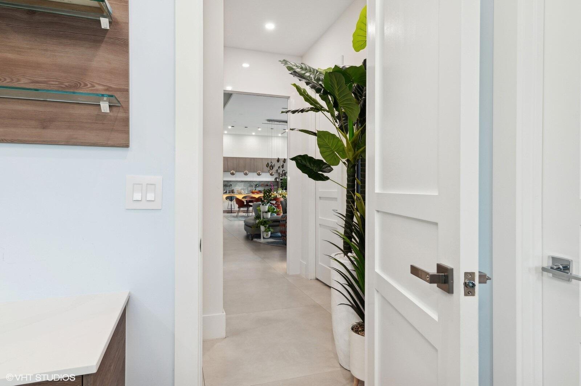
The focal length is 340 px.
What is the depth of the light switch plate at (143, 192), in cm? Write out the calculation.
Opposite edges: (126, 193), (161, 193)
Real span ≈ 13.3 cm
Span in the image = 161 - 126 = 35 px
Distance = focal length · real span / span in the image = 340 · 13.3 / 35 = 129.2 cm
